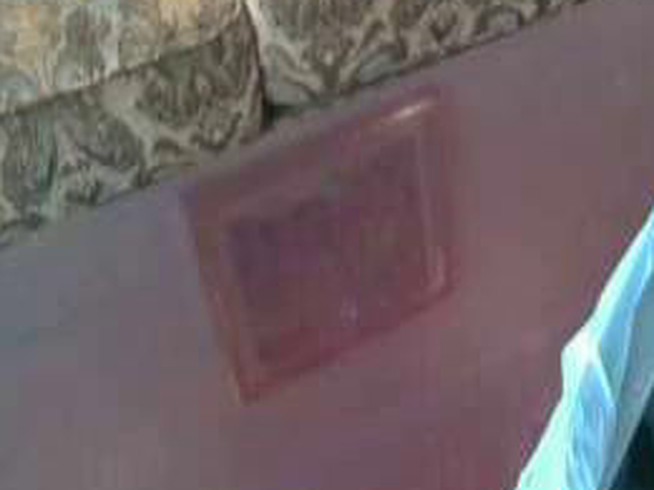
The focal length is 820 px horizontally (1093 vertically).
Between the surface at (461, 26) and the surface at (305, 121), the nearer to the camera turns out to be the surface at (305, 121).
The camera sees the surface at (11, 177) at a depth of 44.4 inches.
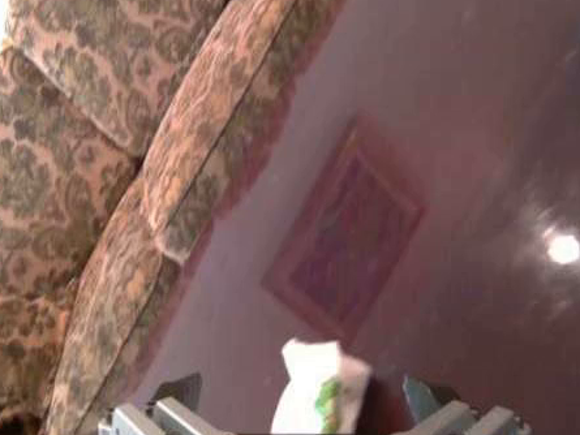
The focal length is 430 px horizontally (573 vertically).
Between the surface at (364, 22) and the surface at (389, 196), the nearer to the camera turns out to be the surface at (389, 196).
The camera sees the surface at (550, 393) at a depth of 7.5 inches.
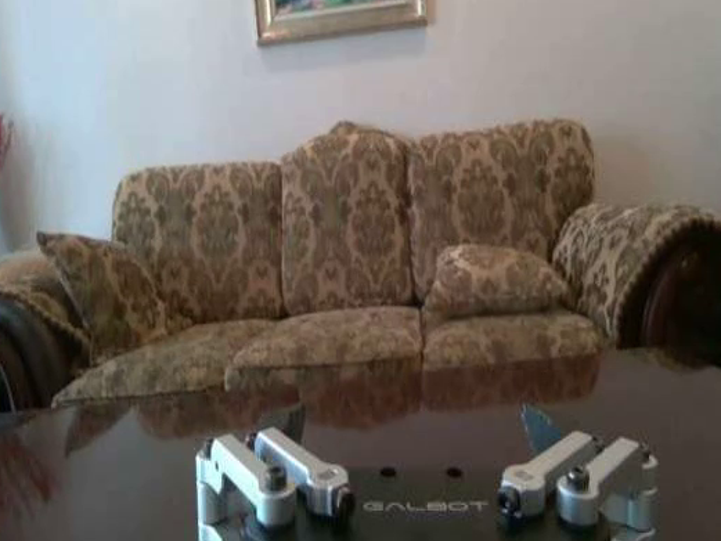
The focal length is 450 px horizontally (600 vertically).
Between the surface at (49, 126) and the surface at (454, 276), the nearer to the camera turns out to be the surface at (454, 276).
The camera sees the surface at (155, 87) at a depth of 87.4 inches.
